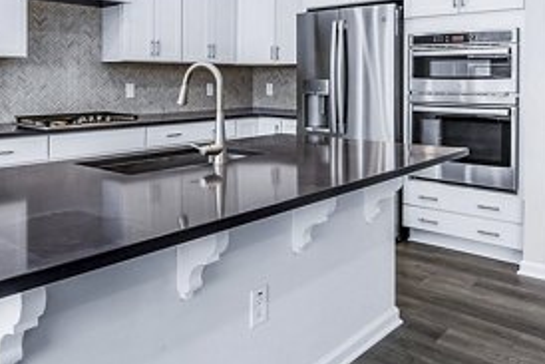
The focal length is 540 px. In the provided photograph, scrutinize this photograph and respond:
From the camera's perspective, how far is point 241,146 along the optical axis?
2.42 meters

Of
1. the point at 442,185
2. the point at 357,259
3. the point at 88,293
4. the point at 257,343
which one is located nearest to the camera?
the point at 88,293

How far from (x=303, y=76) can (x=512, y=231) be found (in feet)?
6.48

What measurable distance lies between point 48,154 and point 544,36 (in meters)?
3.18

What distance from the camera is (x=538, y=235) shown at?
11.6 ft

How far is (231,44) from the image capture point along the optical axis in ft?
16.3

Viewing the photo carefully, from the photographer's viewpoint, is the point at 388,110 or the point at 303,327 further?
the point at 388,110

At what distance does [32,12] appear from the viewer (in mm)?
3805

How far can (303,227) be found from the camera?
2.04 meters

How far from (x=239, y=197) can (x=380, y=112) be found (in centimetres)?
286

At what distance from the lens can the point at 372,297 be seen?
106 inches

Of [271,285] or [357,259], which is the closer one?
[271,285]

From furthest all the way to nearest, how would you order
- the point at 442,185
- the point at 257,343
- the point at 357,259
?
the point at 442,185, the point at 357,259, the point at 257,343

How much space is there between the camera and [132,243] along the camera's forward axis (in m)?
1.05

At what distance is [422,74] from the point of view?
391 cm

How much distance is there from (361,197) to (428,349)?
0.79 m

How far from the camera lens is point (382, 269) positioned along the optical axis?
274 centimetres

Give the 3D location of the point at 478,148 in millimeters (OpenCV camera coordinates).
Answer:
(1410, -249, 3764)

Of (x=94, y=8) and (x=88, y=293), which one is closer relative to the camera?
(x=88, y=293)

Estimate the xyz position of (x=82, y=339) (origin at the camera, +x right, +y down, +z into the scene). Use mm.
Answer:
(-482, 387, 1441)

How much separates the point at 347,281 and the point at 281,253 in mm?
533

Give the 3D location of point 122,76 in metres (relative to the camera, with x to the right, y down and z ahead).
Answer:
(-1.28, -0.91, 4.52)

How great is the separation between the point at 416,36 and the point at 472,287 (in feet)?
5.78
